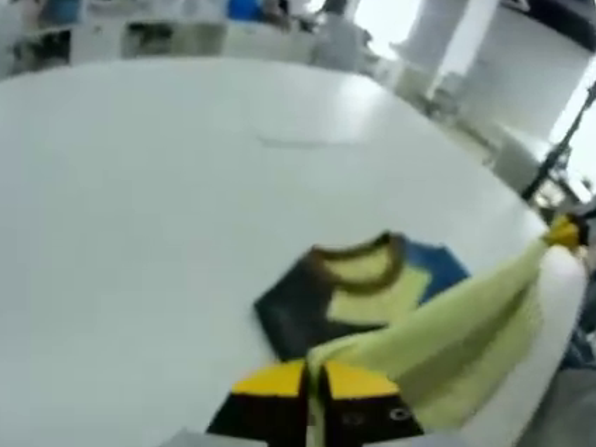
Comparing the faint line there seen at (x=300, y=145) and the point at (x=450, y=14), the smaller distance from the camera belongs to the faint line there seen at (x=300, y=145).
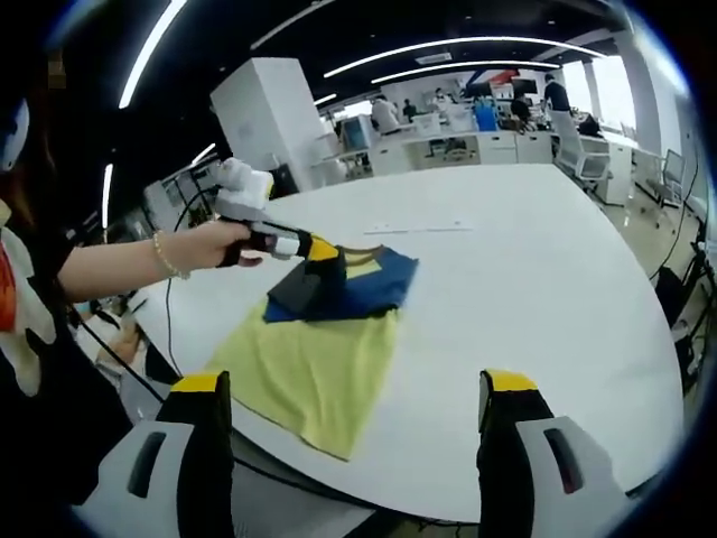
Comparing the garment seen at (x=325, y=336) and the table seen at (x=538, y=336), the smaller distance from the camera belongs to the table.
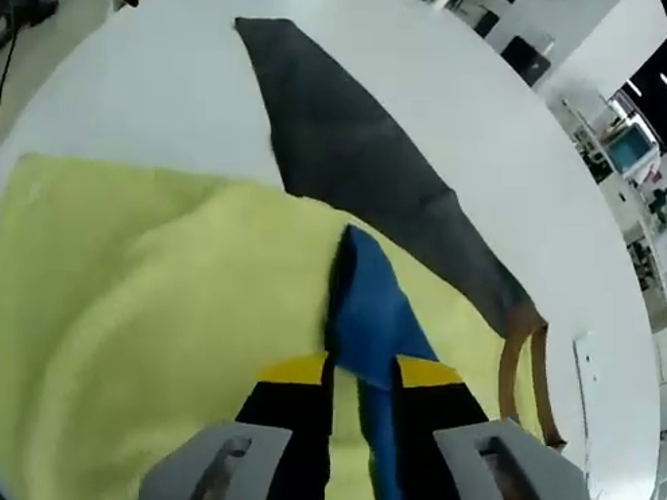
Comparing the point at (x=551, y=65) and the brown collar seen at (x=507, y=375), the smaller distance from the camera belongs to the brown collar seen at (x=507, y=375).
